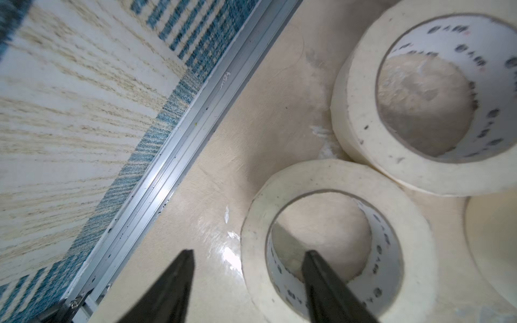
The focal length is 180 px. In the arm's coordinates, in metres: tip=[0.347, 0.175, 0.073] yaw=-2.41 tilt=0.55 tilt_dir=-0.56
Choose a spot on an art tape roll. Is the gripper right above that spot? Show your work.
Art tape roll: at (394, 286)
Spot straight below the gripper: (258, 240)
Error right in the image ≈ 0.080 m
Error up in the image ≈ -0.020 m
Image right, in the arm's axes = (cos(yaw), sin(yaw)) = (cos(-2.41), sin(-2.41)) = (-0.744, -0.668)
Image up, in the arm's axes = (-sin(yaw), cos(yaw)) = (0.668, -0.744)
Move = error right × image right + error up × image up = 0.080 × (-0.744, -0.668) + (-0.020) × (0.668, -0.744) = (-0.073, -0.039) m
New position = tip + move = (0.347, 0.175) + (-0.073, -0.039) = (0.274, 0.136) m
Length of the move = √((-0.073)² + (-0.039)²) = 0.083 m
Lined up (within 0.02 m)? 0.083 ≥ 0.02, so no
